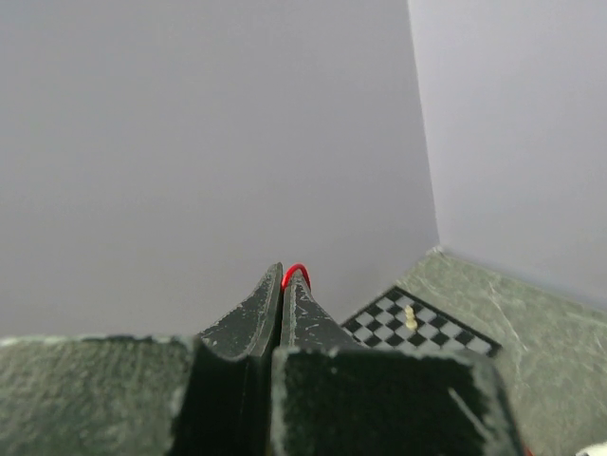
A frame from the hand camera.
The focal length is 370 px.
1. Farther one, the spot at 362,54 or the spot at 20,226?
The spot at 362,54 is further away.
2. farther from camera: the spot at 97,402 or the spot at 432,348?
The spot at 432,348 is farther.
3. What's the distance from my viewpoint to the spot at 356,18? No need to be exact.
31 inches or so.
